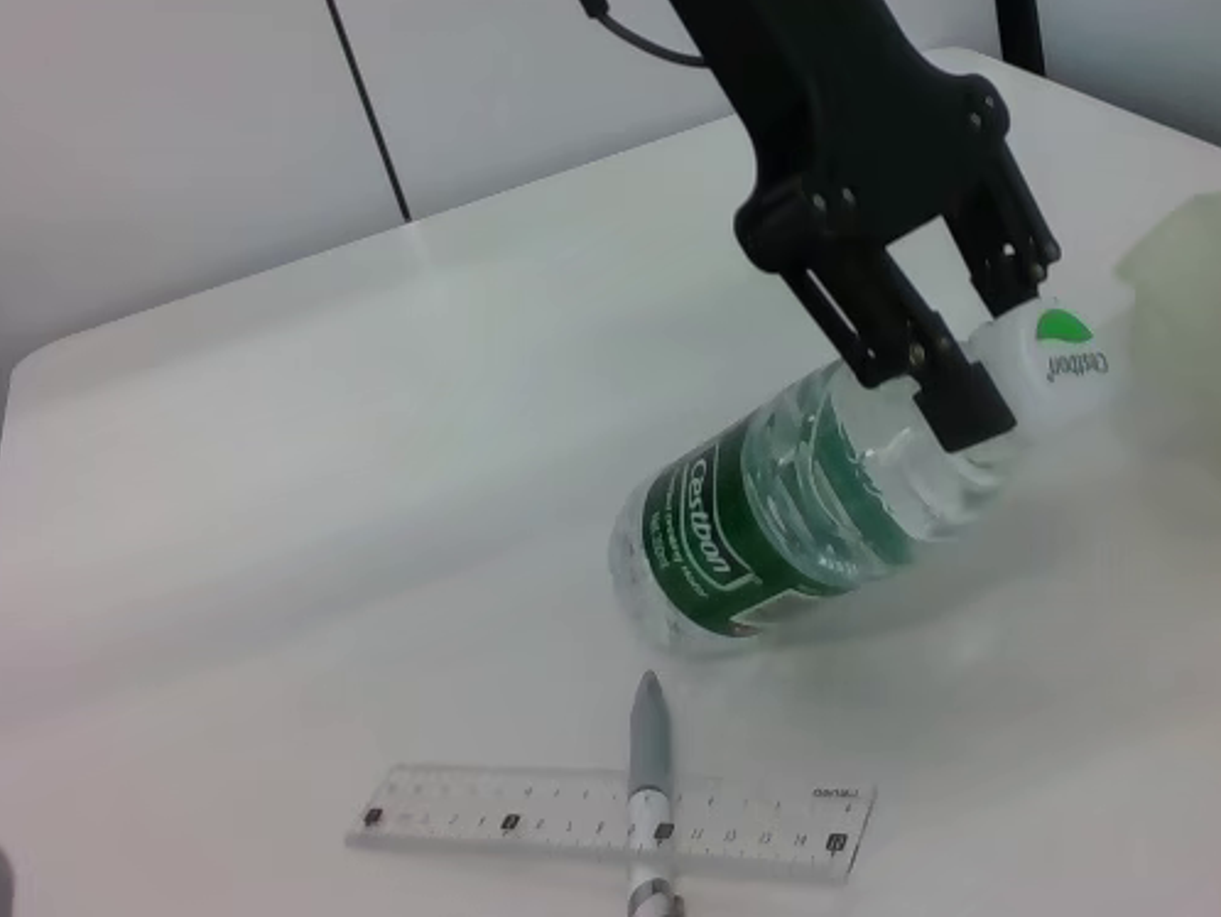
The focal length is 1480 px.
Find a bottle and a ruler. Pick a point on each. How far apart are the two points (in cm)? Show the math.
Bottle: at (832, 489), depth ≈ 39.2 cm
Ruler: at (734, 829), depth ≈ 40.3 cm
Offset across the image ≈ 9.6 cm
Depth offset = 40.3 − 39.2 = 1.1 cm
Straight-line distance = √(offset across the image² + depth offset²) = √(9.6² + 1.1²) = 9.7 cm
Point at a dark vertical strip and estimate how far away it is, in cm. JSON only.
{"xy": [1028, 28], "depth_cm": 95.8}
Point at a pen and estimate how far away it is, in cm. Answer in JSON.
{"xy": [650, 829], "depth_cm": 40.1}
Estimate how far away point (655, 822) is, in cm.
40.3
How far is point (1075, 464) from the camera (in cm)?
52.3
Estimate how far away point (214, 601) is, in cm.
56.3
